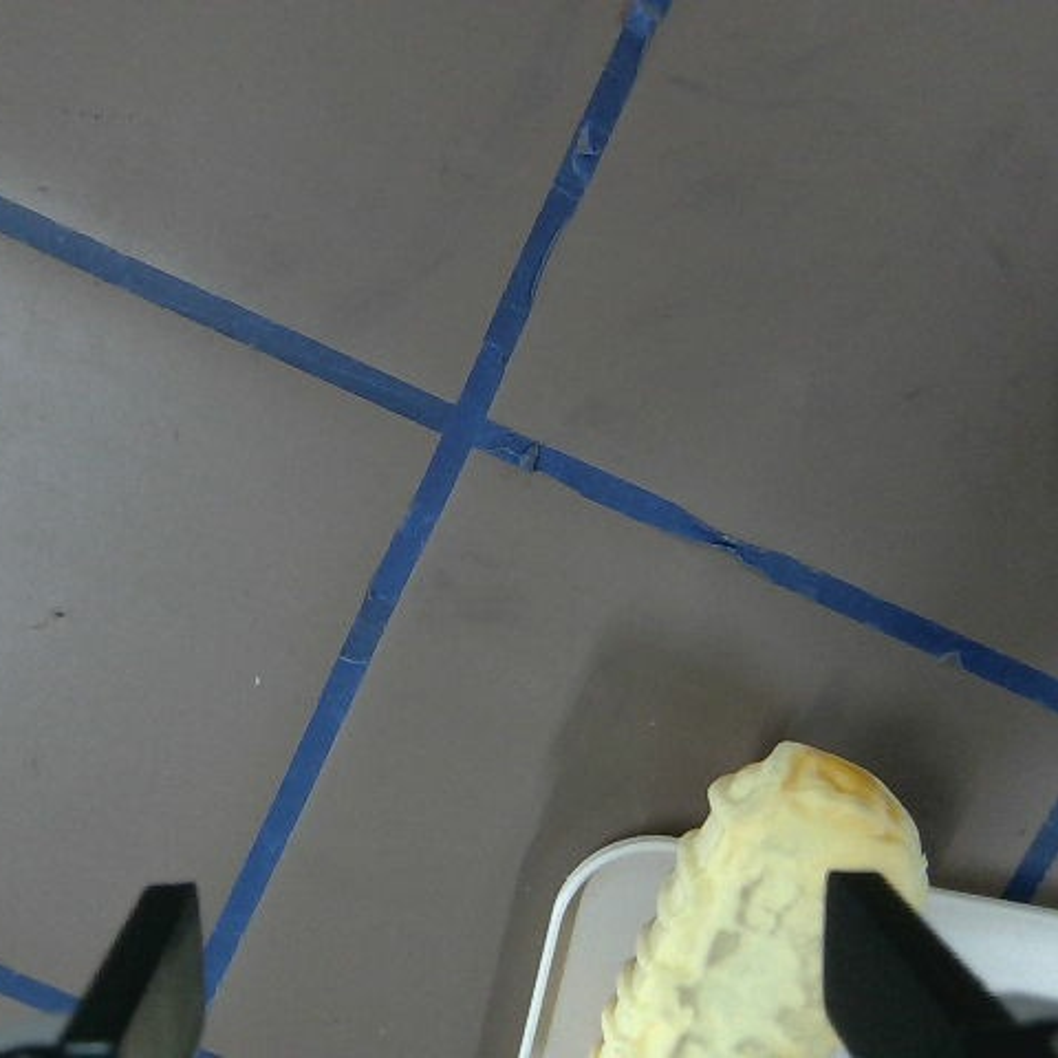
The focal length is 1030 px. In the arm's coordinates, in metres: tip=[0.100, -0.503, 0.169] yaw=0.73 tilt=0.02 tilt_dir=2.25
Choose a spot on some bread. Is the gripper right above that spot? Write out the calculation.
Bread: at (781, 926)
Going straight down, the gripper lands at: (468, 656)
Gap right in the picture ≈ 0.085 m
Gap up in the picture ≈ -0.068 m
Picture right, in the arm's axes = (cos(yaw), sin(yaw)) = (cos(0.73), sin(0.73)) = (0.745, 0.667)
Picture up, in the arm's axes = (-sin(yaw), cos(yaw)) = (-0.667, 0.745)
Move = gap right * picture right + gap up * picture up = 0.085 * (0.745, 0.667) + (-0.068) * (-0.667, 0.745) = (0.109, 0.006) m
Target = tip + move = (0.100, -0.503) + (0.109, 0.006) = (0.209, -0.497) m
Distance to move = sqrt(0.109^2 + 0.006^2) = 0.109 m
Lined up (within 0.02 m)? 0.109 >= 0.02, so no
